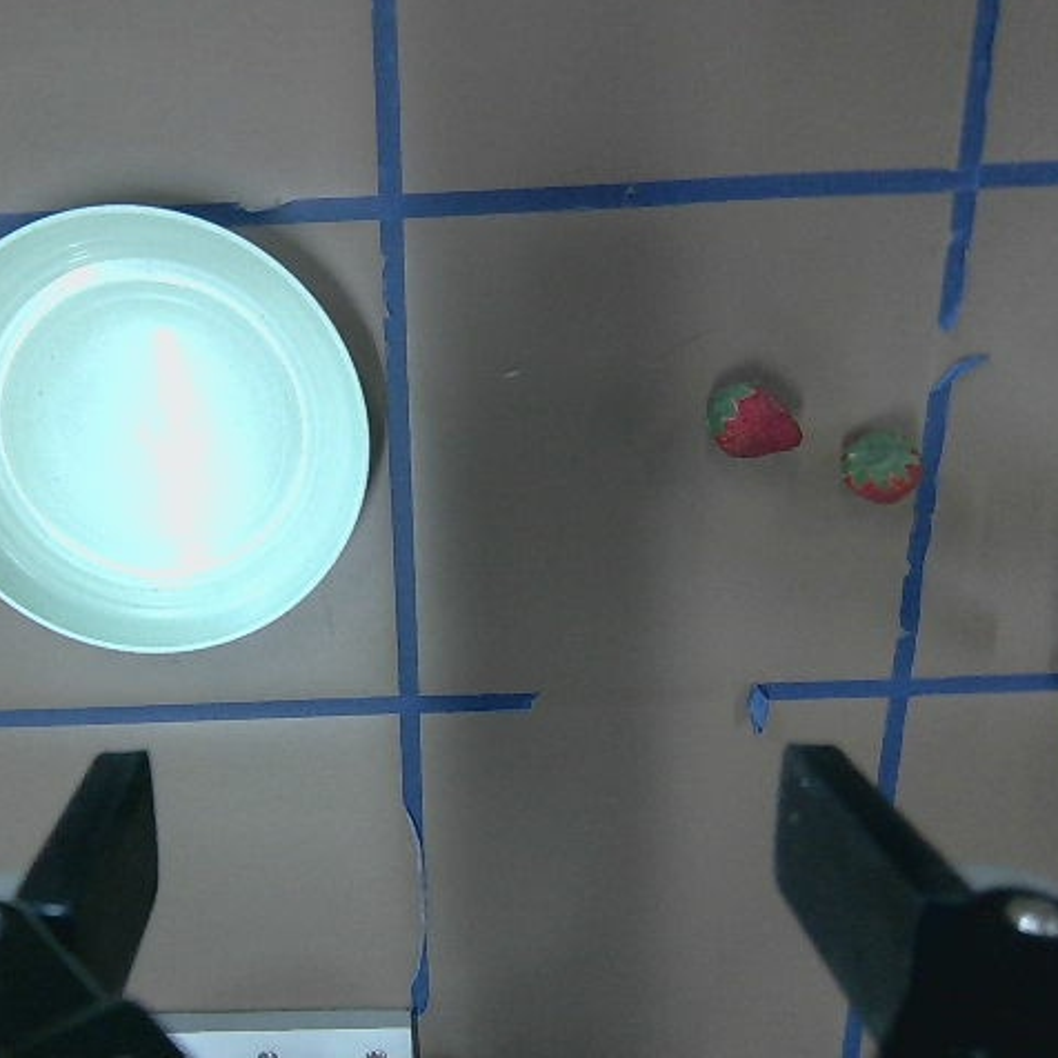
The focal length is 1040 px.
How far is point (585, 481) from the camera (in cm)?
47.3
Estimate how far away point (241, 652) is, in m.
0.504
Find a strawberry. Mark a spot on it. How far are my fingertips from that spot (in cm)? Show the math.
Where the fingertips would meet: pixel (464, 772), depth ≈ 15.9 cm
Strawberry: pixel (750, 423), depth ≈ 43.4 cm
Ahead = object depth − fingertip depth = 43.4 − 15.9 = 27.5 cm
Right of the fingertips ≈ 13.9 cm
Down from the fingertips ≈ -7.9 cm
Distance = √(ahead² + right² + down²) = √(27.5² + 13.9² + (-7.9)²) = 31.8 cm
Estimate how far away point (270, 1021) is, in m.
0.577
